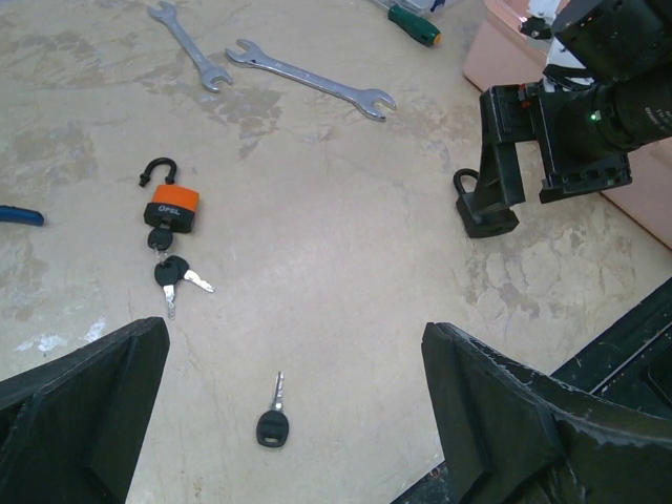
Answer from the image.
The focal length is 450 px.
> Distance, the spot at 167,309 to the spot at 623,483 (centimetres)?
40 centimetres
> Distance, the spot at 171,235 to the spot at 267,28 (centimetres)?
35 centimetres
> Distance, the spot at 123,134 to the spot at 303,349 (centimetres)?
30 centimetres
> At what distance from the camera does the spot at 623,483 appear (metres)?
0.05 metres
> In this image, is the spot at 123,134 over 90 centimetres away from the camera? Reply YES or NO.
NO
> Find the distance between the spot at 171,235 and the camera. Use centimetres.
42 centimetres
